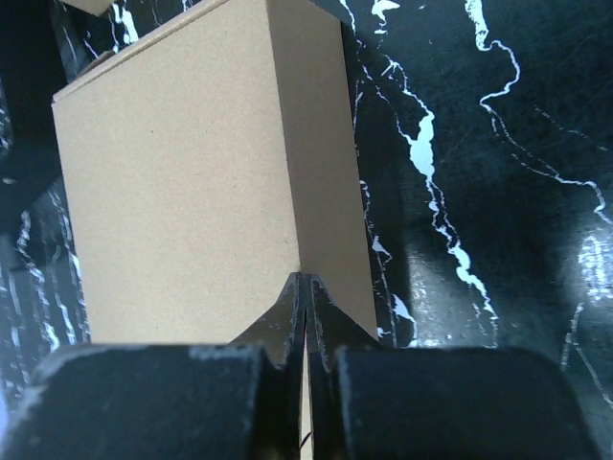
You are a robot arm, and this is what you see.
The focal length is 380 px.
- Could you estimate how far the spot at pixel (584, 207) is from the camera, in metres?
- 0.137 metres
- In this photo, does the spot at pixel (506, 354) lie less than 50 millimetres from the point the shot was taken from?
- Yep
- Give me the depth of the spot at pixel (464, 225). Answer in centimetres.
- 16.1 centimetres
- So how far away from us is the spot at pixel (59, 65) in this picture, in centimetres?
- 32.0 centimetres
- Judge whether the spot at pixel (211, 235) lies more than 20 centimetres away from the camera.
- Nope
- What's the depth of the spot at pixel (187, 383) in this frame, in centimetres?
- 3.2 centimetres
